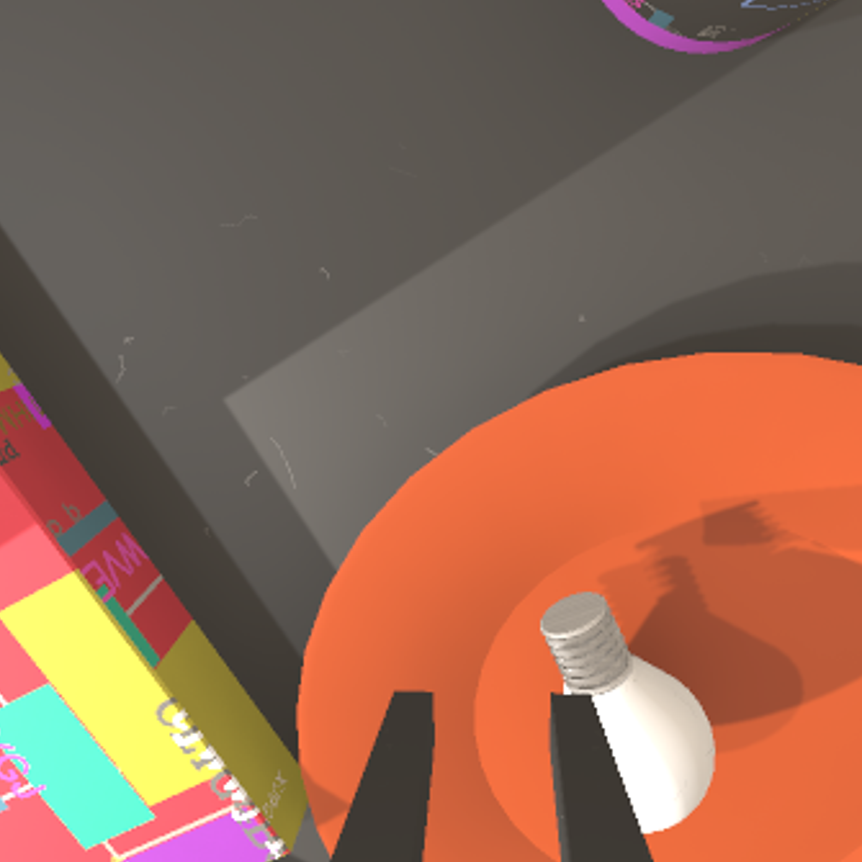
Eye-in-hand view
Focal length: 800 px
State the lateral offset of the plate at 806,623 with respect to the gripper tips. A rough figure will do.
8 cm right
How far left/right must the TCP travel to sit in line with the box at 1,631? A rough figure will do.
12 cm left
pointing line of jaws within 2 cm of the bulb at 634,711
Write 1 for yes and 0 for no.
0
Shift the hand to face the point at 819,775: how much over and up or down? A rough figure will do.
9 cm right, 6 cm down
